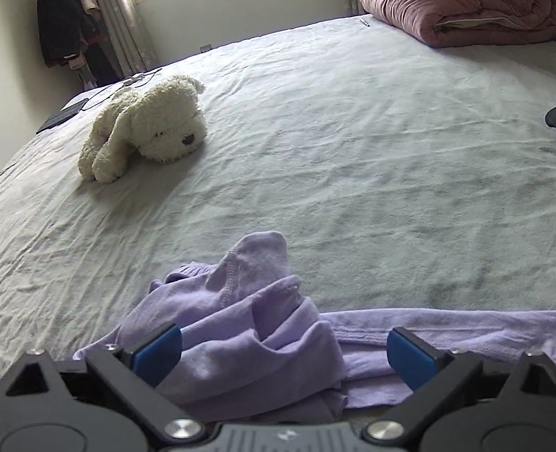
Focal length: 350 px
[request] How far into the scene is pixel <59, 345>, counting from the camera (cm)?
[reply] about 27.8cm
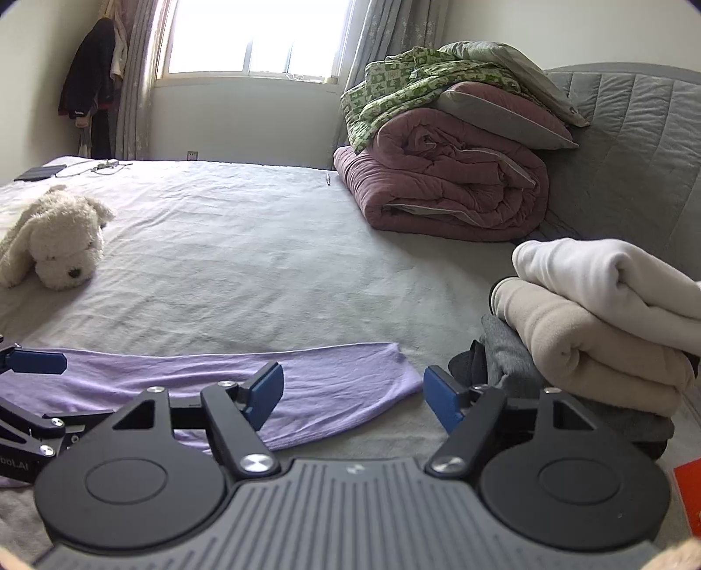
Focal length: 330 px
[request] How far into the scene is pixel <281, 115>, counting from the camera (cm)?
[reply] about 201.4cm
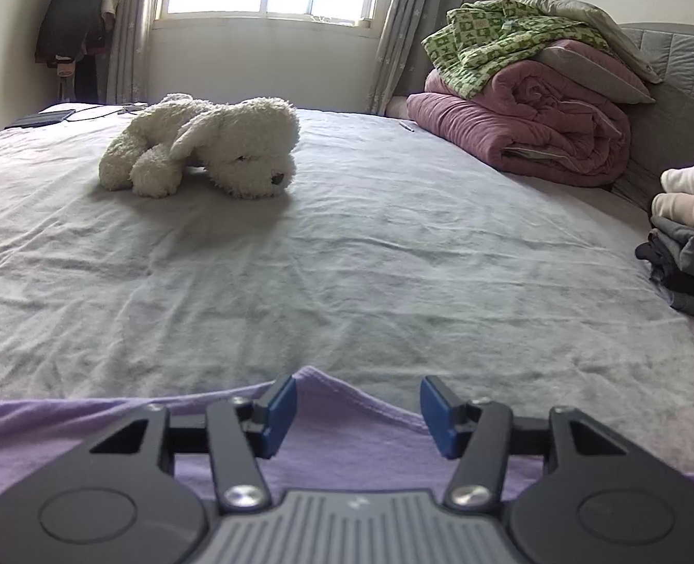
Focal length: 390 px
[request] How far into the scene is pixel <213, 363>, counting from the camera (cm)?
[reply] about 20.2cm
